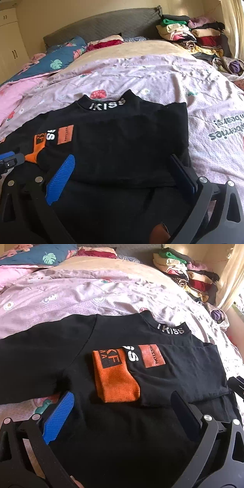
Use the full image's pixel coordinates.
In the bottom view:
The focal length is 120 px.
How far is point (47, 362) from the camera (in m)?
0.14
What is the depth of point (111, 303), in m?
0.30
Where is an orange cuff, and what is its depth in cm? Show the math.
Pixel: (115, 380)
Opposite edges: (94, 378), (131, 374)
Size in pixels = sqrt((131 - 94)^2 + (378 - 374)^2) = 37 px
Actual size ≈ 5.2 cm
Depth = focal length * actual size / size in pixels = 120 * 5.2 / 37 = 16.9 cm
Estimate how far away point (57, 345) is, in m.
0.17
